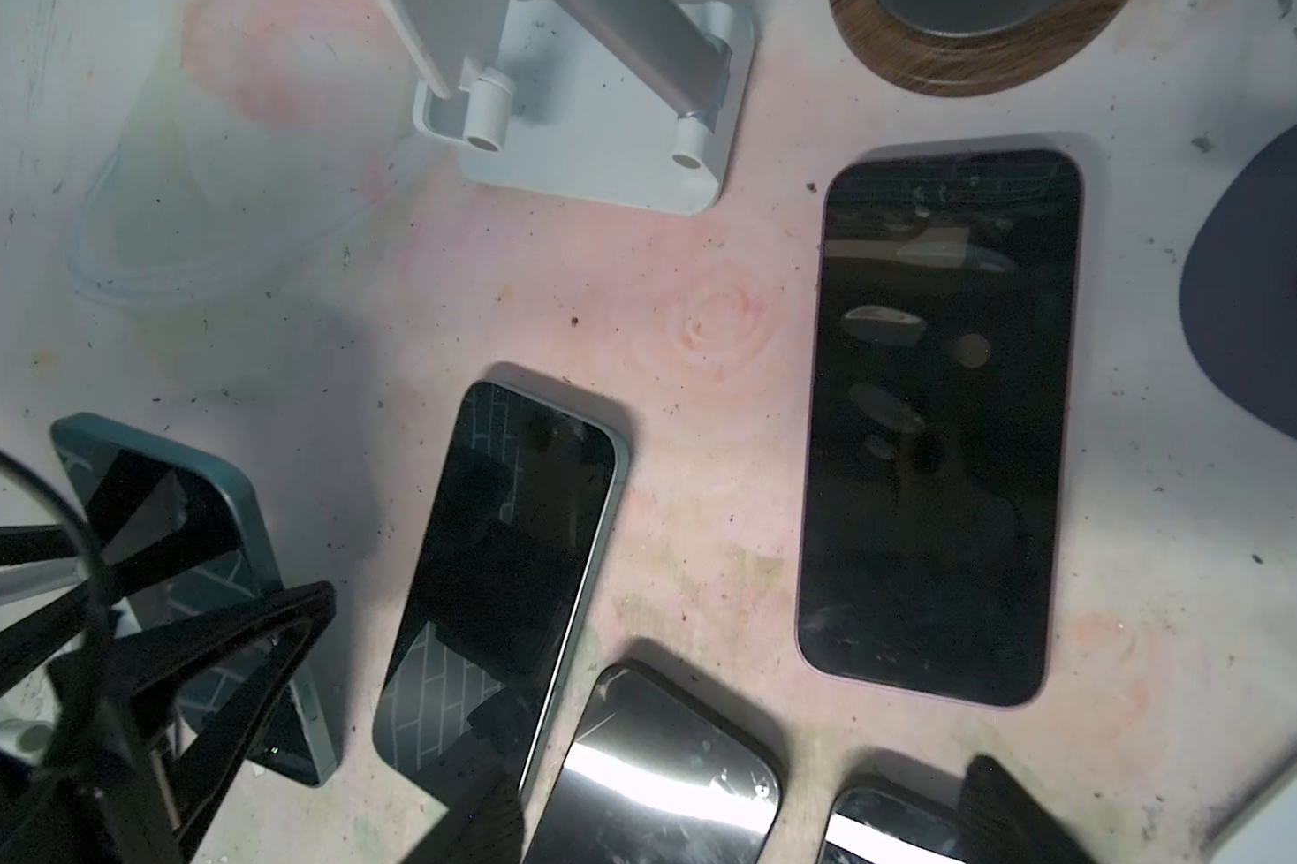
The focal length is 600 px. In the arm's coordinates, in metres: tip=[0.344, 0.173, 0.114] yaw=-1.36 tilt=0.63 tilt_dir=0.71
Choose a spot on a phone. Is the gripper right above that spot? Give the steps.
Phone: pixel (536, 465)
Spot straight below the gripper: (825, 651)
Error right in the image ≈ -0.102 m
Error up in the image ≈ 0.055 m
Image right, in the arm's axes = (cos(yaw), sin(yaw)) = (cos(-1.36), sin(-1.36)) = (0.209, -0.978)
Image up, in the arm's axes = (-sin(yaw), cos(yaw)) = (0.978, 0.209)
Move = error right * image right + error up * image up = -0.102 * (0.209, -0.978) + 0.055 * (0.978, 0.209) = (0.032, 0.111) m
Target = tip + move = (0.344, 0.173) + (0.032, 0.111) = (0.376, 0.284) m
Length of the move = sqrt(0.032^2 + 0.111^2) = 0.116 m
Lined up (within 0.02 m)? 0.116 >= 0.02, so no
